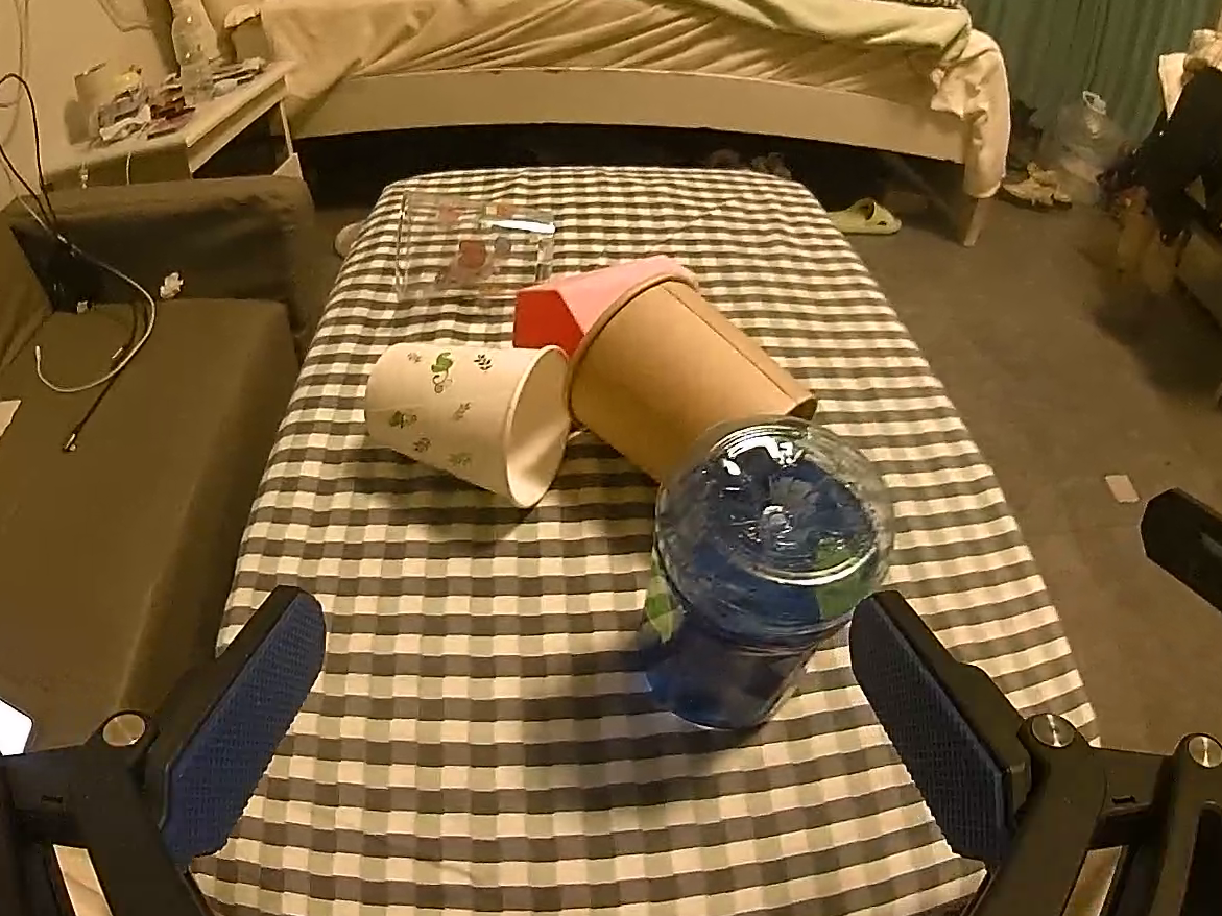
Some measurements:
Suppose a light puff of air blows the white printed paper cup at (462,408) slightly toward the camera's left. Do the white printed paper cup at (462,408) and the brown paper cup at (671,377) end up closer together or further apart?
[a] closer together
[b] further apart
b

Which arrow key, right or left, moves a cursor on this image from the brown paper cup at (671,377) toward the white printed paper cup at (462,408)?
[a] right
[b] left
b

